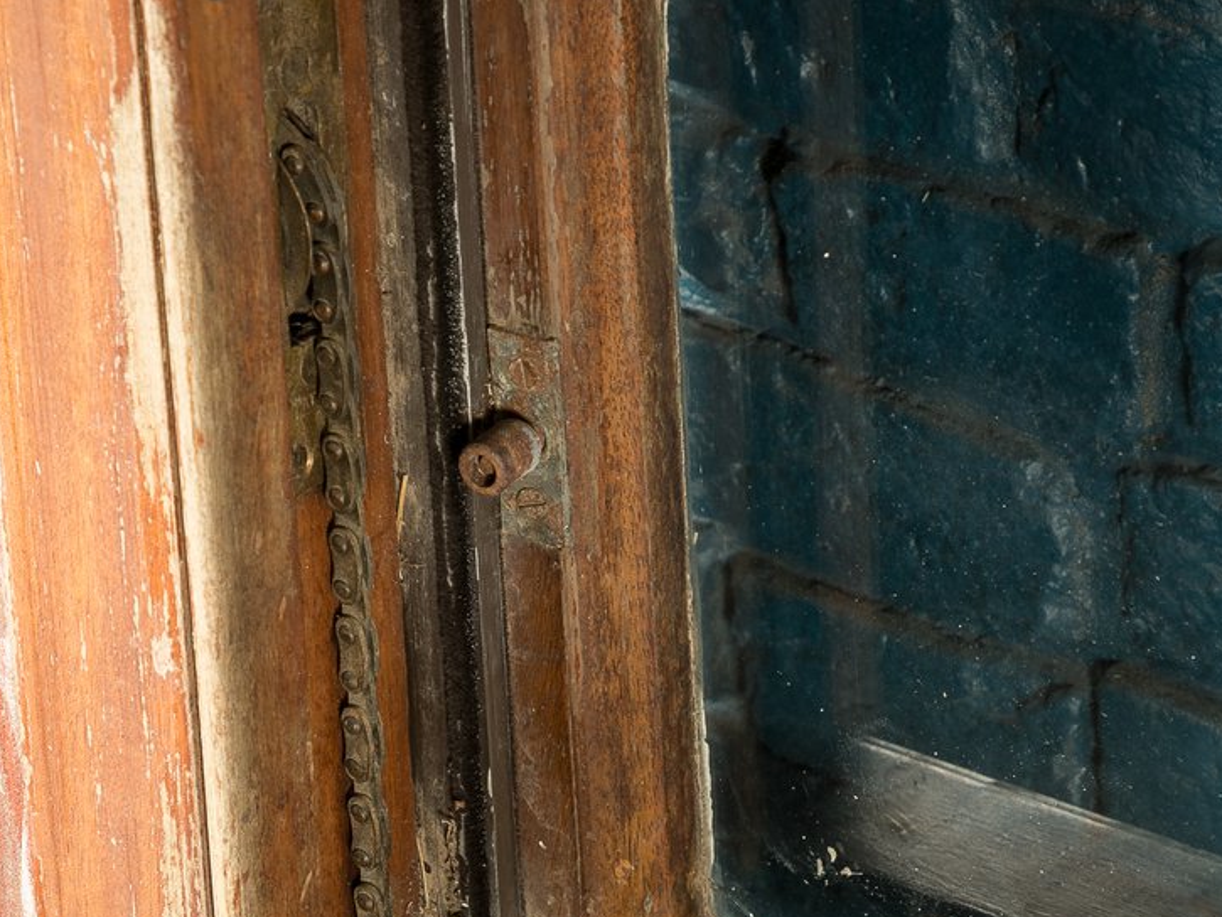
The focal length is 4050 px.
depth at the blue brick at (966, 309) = 1.58 m.
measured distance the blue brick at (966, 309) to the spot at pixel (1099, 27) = 0.13 m.
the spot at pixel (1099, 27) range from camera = 1.52 m.
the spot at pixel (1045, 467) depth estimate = 1.59 m.
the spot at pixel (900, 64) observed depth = 1.57 m.
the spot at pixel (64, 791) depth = 1.68 m.
